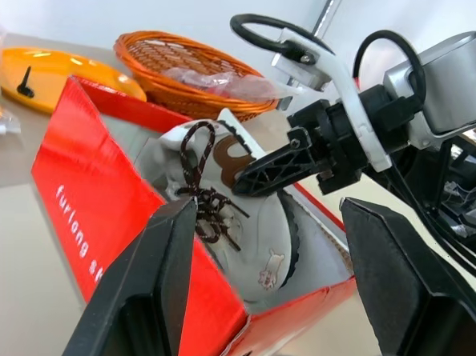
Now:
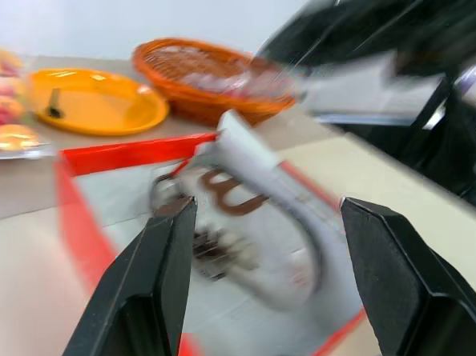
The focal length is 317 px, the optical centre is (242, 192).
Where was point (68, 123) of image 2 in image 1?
[40, 103]
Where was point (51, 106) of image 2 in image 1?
[24, 84]
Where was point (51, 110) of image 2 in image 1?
[23, 87]
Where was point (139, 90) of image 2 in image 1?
[119, 78]
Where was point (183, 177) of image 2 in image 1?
moved
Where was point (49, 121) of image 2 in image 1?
[19, 98]
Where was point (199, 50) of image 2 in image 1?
[183, 46]
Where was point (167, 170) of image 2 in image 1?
moved
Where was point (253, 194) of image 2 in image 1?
moved
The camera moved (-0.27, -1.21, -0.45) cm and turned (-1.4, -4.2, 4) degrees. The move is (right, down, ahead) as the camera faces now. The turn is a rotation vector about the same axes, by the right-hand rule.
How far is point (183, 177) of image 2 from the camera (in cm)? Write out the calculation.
Match in image 1: it moved, so can't triangulate
Estimated depth: about 26.6 cm
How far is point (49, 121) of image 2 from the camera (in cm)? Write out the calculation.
Match in image 1: (19, 98)
Lens distortion: small
Without the rotation = (19, 98) rotated by (1.4, 4.2, -4) degrees = (45, 109)
Parallax in y = 109 - 121 = -12 px
Pixels from centre = 109 - 192 = -83 px
Depth = (focal length * move down - pixels from centre * move ahead) / parallax = (317 * (-1.21) - (-83) * (-0.45)) / (-12) = (-383.57 - 37.35) / (-12) = -420.92 / (-12) = 35.1 cm
